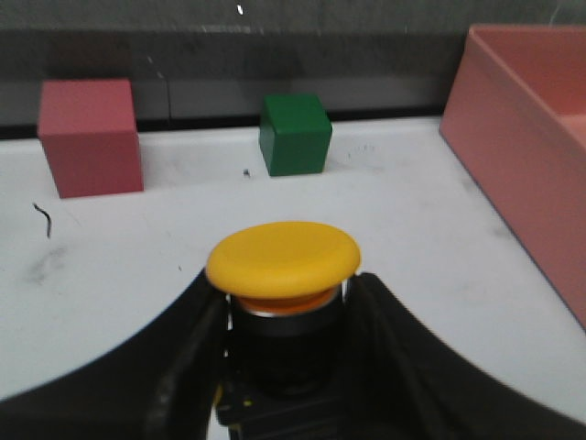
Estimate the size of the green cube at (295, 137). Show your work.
Physical size ≈ 6.7 cm
Endpoints: (295, 94), (295, 174)
Size in the image = 174 − 94 = 80 px
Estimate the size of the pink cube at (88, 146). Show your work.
Physical size ≈ 8.3 cm
Endpoints: (82, 81), (94, 195)
Size in the image = √((94 − 82)² + (195 − 81)²) = 115 px
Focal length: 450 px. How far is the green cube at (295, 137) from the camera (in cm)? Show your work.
Distance = focal length × physical size / size in the image = 450 × 6.7 / 80 = 37.7 cm
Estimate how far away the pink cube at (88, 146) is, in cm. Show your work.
Distance = focal length × physical size / size in the image = 450 × 8.3 / 115 = 32.5 cm
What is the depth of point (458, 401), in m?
0.067
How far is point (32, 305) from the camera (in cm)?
27.5
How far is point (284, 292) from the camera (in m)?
0.097
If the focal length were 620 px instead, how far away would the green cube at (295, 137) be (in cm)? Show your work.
Distance = focal length × physical size / size in the image = 620 × 6.7 / 80 = 51.9 cm
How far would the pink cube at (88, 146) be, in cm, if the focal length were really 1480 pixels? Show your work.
Distance = focal length × physical size / size in the image = 1480 × 8.3 / 115 = 106.8 cm
